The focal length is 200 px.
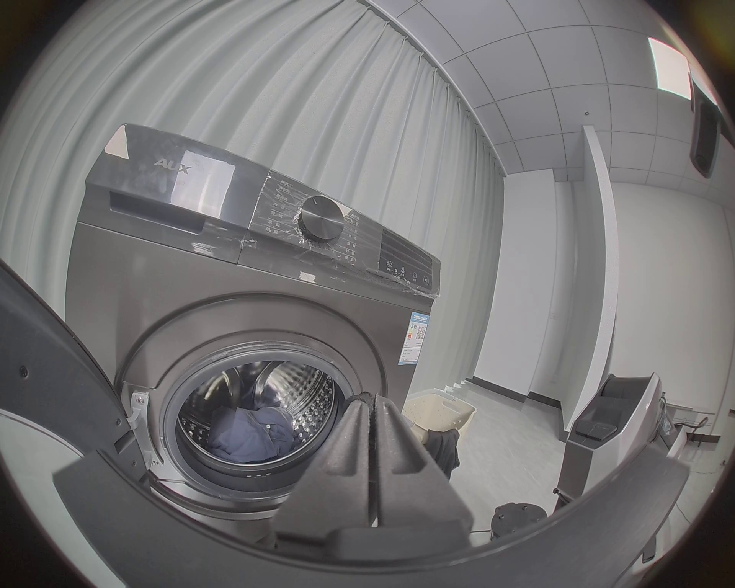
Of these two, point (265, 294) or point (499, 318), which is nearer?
point (265, 294)

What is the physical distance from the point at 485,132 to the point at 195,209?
293.8 centimetres

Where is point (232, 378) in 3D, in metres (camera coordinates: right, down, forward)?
(-0.353, 0.225, 0.440)

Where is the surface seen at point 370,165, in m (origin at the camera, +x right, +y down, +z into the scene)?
(0.022, -0.653, 0.909)

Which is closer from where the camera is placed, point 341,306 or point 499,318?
point 341,306

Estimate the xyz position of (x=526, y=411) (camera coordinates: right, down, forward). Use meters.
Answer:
(1.601, 1.177, 1.462)

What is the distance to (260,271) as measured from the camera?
210mm

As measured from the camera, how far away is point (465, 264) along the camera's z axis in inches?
64.40

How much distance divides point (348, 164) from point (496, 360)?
2482mm

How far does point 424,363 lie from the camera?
1.382 meters

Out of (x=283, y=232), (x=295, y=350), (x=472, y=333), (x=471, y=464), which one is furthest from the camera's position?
(x=472, y=333)

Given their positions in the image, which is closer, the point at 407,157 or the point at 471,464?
the point at 471,464

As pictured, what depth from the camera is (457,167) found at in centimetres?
144.0

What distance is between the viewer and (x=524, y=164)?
1.970 m

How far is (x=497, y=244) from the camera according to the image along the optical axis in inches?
85.97

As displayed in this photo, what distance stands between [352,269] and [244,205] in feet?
0.522

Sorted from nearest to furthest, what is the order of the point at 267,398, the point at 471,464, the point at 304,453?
the point at 304,453 → the point at 267,398 → the point at 471,464

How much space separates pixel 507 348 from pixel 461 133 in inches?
93.18

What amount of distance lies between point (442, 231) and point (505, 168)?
2227 mm

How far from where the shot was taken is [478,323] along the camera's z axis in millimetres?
2020

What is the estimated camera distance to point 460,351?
71.96 inches

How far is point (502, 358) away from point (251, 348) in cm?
259.4

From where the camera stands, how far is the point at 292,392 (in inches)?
22.18
